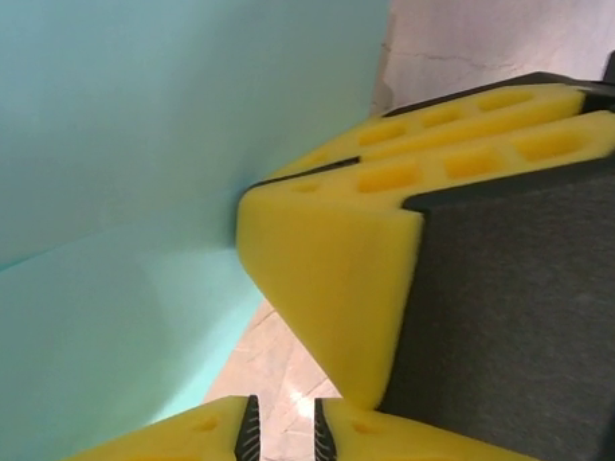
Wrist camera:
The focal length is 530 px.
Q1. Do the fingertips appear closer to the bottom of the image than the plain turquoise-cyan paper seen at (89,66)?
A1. Yes.

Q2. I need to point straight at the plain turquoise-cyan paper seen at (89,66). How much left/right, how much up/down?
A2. 2.6 cm to the left, then 6.0 cm up.

